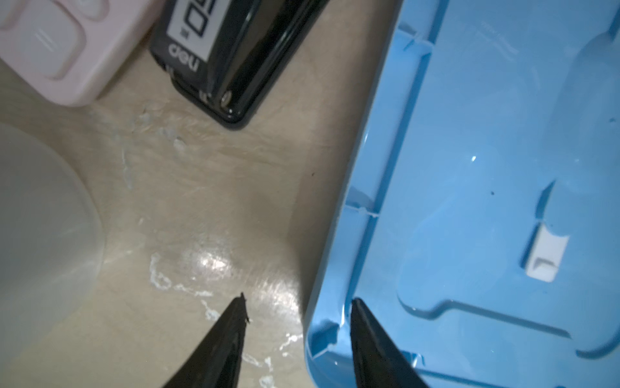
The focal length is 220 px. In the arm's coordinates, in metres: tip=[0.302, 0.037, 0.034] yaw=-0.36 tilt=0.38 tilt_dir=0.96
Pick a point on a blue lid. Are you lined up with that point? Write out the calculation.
Blue lid: pixel (487, 154)
Spot straight below the gripper: (291, 285)
Gap right in the image ≈ 0.098 m
Gap up in the image ≈ 0.065 m
Image right, in the arm's axes = (cos(yaw), sin(yaw)) = (cos(-0.36), sin(-0.36)) = (0.936, -0.352)
Image up, in the arm's axes = (-sin(yaw), cos(yaw)) = (0.352, 0.936)
Move = gap right × image right + gap up × image up = 0.098 × (0.936, -0.352) + 0.065 × (0.352, 0.936) = (0.115, 0.026) m
Target = tip + move = (0.302, 0.037) + (0.115, 0.026) = (0.417, 0.063) m
Distance to move = √(0.115² + 0.026²) = 0.118 m
Lined up (within 0.02 m)? 0.118 ≥ 0.02, so no
